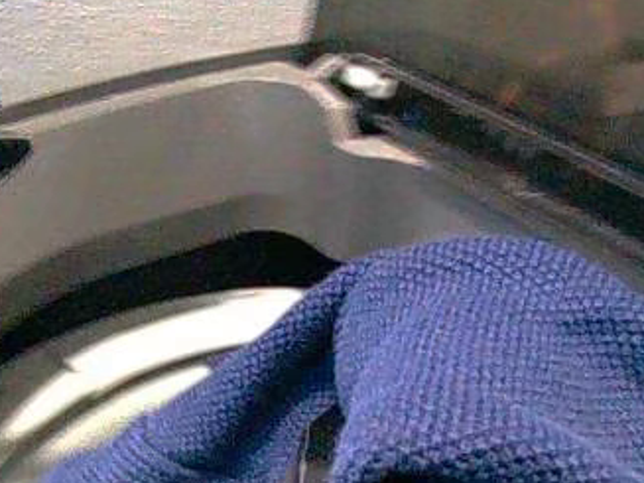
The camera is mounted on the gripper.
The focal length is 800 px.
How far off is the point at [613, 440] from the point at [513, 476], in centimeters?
1.5
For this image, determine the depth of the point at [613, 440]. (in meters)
0.076
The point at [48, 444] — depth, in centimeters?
39.0
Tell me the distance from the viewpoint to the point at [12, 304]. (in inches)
15.7
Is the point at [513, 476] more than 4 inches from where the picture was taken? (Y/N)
N
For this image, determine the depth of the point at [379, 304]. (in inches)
3.9
